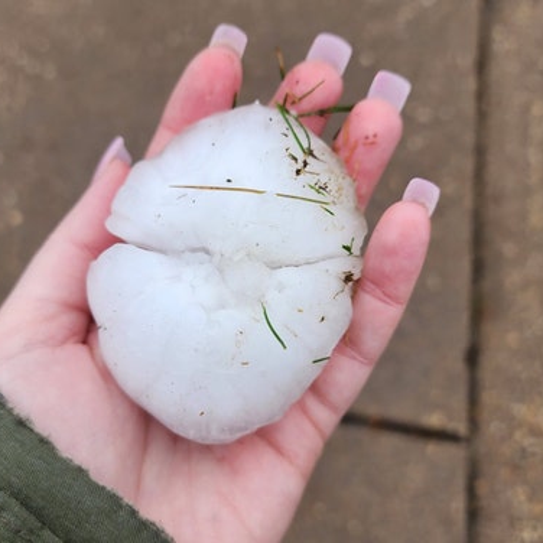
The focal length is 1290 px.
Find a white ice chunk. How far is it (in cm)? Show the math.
Position in the image: (227, 272)
Opposite edges: (178, 433), (279, 110)
Size in the image = √((279 - 178)² + (433 - 110)²) = 338 px
Actual size ≈ 9.0 cm
Distance from the camera = focal length × actual size / size in the image = 1290 × 9.0 / 338 = 34.3 cm
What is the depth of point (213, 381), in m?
0.34
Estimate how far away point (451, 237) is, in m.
0.44
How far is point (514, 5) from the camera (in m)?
0.46
